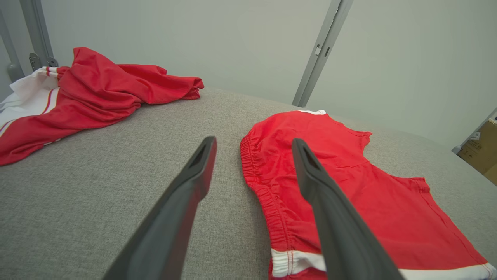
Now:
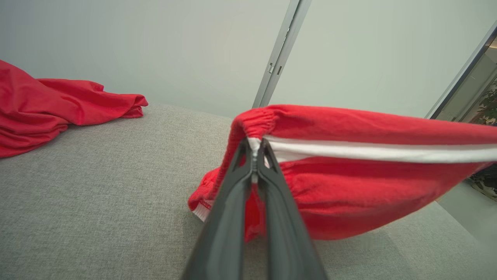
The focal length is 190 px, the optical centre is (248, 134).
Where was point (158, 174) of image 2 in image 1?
[217, 147]
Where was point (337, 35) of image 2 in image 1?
[396, 8]
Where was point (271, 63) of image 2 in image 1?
[319, 45]
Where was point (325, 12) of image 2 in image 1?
out of view
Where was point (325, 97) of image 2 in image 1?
[379, 80]
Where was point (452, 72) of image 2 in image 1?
out of view
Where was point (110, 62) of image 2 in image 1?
[166, 52]
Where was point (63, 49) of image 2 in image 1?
[128, 41]
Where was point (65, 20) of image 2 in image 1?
[128, 14]
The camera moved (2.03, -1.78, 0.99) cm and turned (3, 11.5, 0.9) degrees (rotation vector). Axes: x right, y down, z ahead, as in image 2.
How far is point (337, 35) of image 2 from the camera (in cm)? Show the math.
Same point in image 1: (396, 8)
Lens distortion: too large to triangulate
Depth by eye ~ 68.7 cm
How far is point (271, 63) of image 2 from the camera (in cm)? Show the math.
Same point in image 1: (319, 45)
Lens distortion: small
Without the rotation = (319, 45) rotated by (-3, -11.5, -0.9) degrees = (276, 60)
Disparity in x = 276 - 271 = 5 px, too small to triangulate
Depth by eye ~ 69.1 cm
